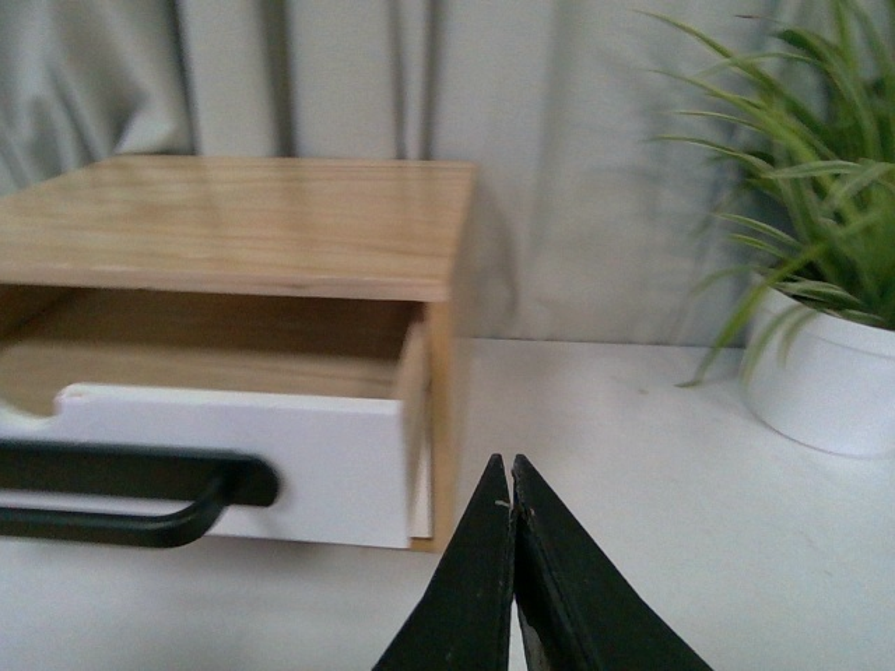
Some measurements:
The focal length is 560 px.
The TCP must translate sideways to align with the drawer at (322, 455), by 2.3 inches left.
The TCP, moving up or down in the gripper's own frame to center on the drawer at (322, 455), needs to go 3.2 inches down.
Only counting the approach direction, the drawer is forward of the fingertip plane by 3.7 inches.
